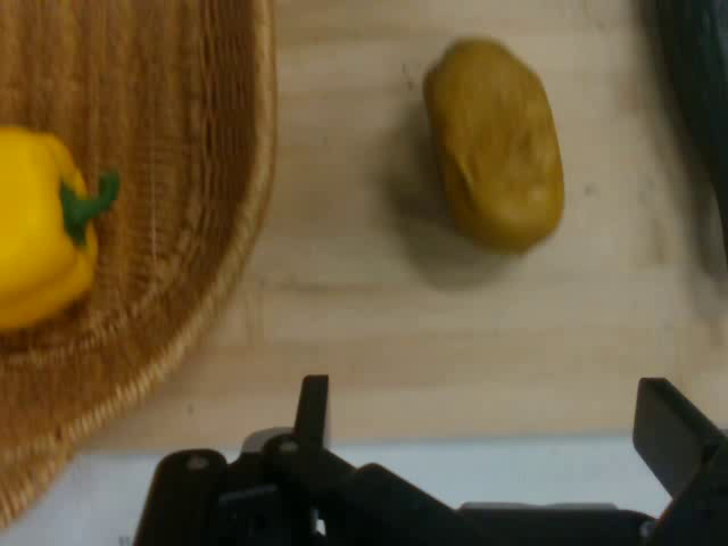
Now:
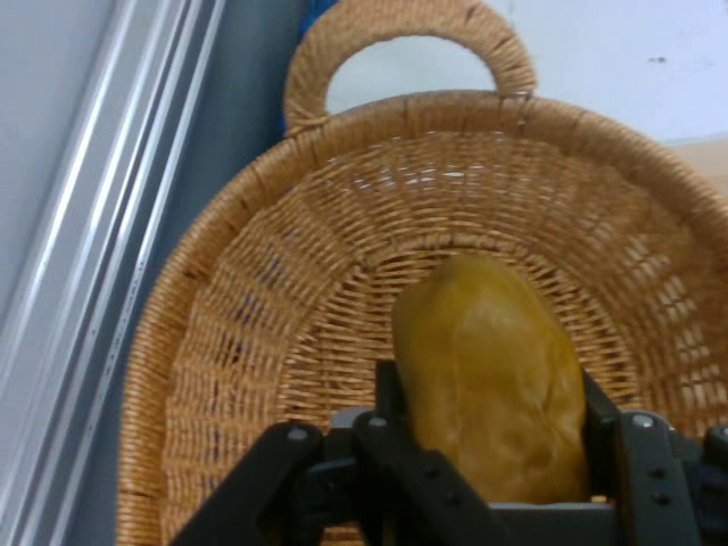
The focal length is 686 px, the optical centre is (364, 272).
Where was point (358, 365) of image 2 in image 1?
out of view
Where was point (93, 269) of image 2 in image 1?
out of view
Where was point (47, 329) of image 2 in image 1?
out of view
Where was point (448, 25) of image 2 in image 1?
out of view
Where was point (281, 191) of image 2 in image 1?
out of view
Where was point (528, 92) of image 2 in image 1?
out of view
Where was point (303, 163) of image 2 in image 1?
out of view
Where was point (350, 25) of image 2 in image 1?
out of view
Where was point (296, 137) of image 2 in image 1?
out of view
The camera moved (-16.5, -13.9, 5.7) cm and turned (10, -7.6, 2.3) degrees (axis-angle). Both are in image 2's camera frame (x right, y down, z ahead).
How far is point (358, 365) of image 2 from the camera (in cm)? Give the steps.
In image 1: out of view, so can't triangulate
Depth ≈ 34.8 cm
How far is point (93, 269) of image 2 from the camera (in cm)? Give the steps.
In image 1: out of view, so can't triangulate
Depth ≈ 41.9 cm
